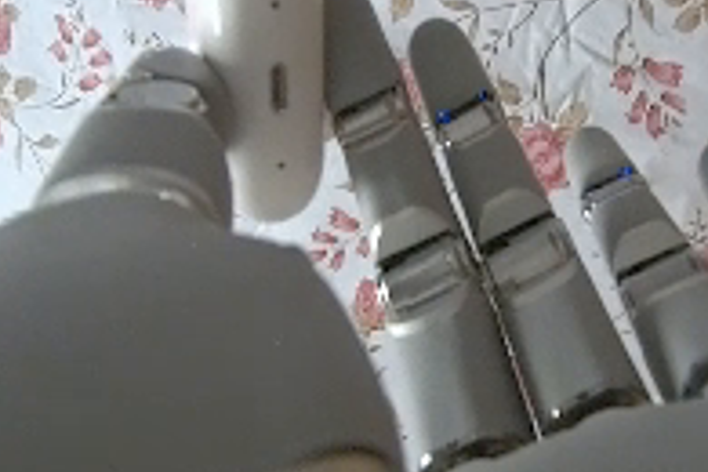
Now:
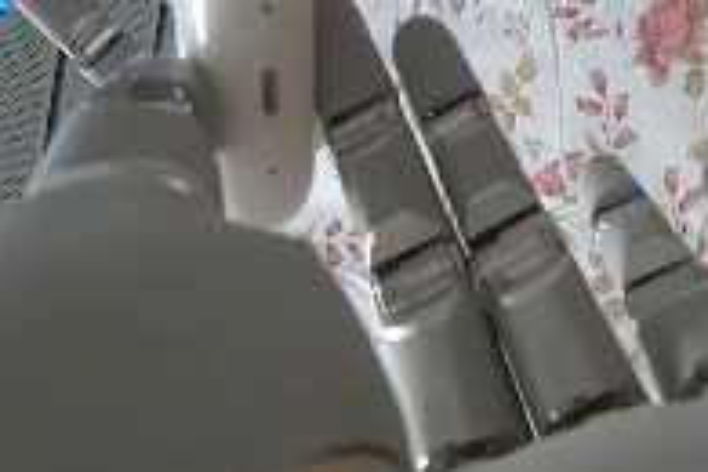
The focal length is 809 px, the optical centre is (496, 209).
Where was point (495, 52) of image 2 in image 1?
out of view
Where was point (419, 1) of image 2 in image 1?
out of view
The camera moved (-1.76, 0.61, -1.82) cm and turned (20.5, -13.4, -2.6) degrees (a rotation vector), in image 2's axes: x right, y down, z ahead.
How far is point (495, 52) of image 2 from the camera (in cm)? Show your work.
Same point in image 1: out of view, so can't triangulate
Depth by eye ≈ 74.0 cm
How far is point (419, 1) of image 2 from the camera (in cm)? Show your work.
Same point in image 1: out of view, so can't triangulate
Depth by eye ≈ 78.0 cm
